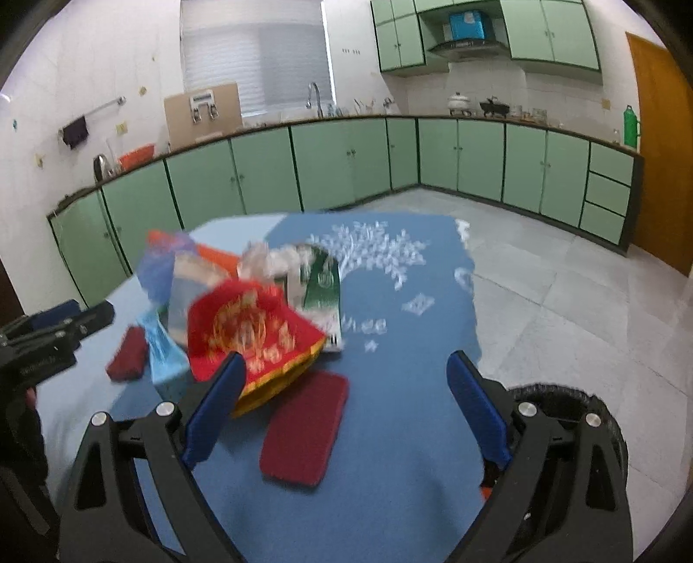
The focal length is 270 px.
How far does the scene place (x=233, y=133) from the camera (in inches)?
54.14

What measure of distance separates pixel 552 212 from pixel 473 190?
752 millimetres

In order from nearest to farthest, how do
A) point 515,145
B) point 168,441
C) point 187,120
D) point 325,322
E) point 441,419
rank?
point 168,441 → point 441,419 → point 325,322 → point 187,120 → point 515,145

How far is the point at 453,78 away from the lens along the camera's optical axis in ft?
6.616

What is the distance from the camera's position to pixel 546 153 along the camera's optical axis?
4.456ft

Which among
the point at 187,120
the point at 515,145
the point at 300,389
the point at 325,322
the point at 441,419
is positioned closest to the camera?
the point at 441,419

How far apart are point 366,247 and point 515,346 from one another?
28.82 inches

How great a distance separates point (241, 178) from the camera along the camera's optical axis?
1.535 meters

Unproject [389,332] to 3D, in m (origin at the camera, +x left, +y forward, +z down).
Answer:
(-0.037, 0.225, 0.044)

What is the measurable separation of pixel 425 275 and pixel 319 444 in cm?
20.8

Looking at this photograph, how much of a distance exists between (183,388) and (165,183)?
1.578 m

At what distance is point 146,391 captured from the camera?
17.8 cm

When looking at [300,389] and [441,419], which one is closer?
[441,419]

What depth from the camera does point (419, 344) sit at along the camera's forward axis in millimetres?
205

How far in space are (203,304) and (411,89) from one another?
3375mm

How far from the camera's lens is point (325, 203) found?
1.983 m

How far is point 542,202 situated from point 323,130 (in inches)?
68.36

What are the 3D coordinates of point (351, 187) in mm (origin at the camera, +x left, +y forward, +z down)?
(-42, 2063, -760)

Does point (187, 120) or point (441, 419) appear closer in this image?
point (441, 419)

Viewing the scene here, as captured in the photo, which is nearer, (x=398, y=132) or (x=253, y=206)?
(x=253, y=206)

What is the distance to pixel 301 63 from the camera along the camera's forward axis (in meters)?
1.789

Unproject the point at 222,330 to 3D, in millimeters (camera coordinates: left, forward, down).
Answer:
(83, 162, 33)

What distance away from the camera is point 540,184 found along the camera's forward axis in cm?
151.7
